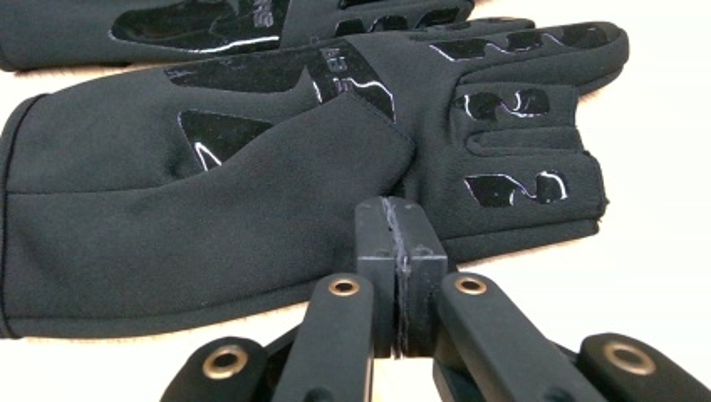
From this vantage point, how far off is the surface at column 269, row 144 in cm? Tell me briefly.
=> The distance from the camera to the surface at column 269, row 144 is 12.4 centimetres.
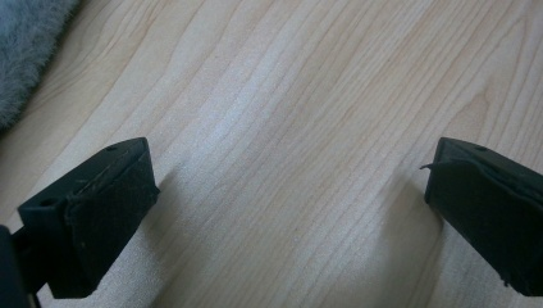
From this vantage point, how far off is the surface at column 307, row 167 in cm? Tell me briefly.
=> The distance from the camera to the surface at column 307, row 167 is 9.9 centimetres.
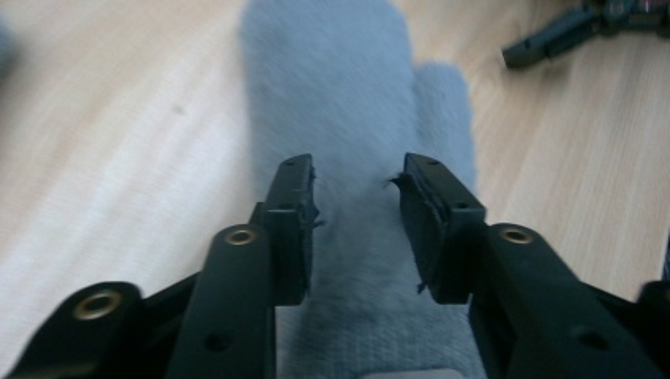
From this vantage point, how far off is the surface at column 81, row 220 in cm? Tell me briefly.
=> The distance from the camera to the surface at column 81, row 220 is 13.3 centimetres.
